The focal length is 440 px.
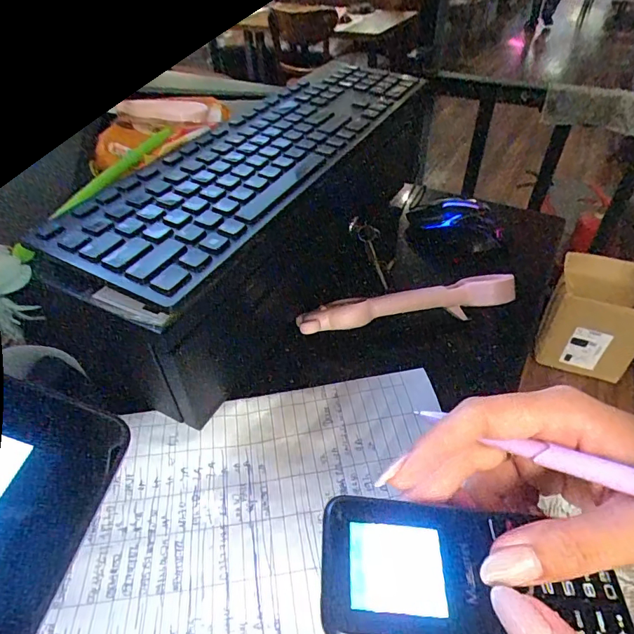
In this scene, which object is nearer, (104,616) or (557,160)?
(104,616)

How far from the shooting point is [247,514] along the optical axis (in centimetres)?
27.6

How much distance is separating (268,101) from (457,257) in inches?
10.02

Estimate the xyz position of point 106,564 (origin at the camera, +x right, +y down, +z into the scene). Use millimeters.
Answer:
(-118, 139, 249)

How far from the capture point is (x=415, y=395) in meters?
0.331

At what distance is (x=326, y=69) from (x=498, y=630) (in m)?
0.517

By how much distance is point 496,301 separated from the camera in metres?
0.390

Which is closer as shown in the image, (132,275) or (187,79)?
(132,275)

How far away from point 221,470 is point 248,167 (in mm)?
223

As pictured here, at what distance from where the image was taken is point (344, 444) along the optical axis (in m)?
0.309

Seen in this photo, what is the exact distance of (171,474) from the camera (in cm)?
29.3

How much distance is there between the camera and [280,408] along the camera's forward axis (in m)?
0.329

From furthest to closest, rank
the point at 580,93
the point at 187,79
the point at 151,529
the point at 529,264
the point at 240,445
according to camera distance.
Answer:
the point at 580,93 > the point at 187,79 > the point at 529,264 > the point at 240,445 > the point at 151,529

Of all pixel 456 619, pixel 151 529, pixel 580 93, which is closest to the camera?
pixel 456 619

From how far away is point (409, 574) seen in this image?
6.47 inches

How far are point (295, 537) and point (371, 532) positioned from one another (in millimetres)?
112

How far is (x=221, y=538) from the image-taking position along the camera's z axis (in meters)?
0.264

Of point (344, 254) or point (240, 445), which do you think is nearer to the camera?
point (240, 445)

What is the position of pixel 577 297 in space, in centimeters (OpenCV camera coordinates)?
(76.4, -5.7, 129.7)

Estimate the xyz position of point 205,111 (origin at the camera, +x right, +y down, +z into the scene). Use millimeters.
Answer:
(-103, -189, 407)

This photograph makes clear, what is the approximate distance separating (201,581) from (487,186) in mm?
1622

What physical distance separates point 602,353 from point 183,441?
4.716 ft

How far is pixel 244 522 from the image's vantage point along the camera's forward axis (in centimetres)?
27.2
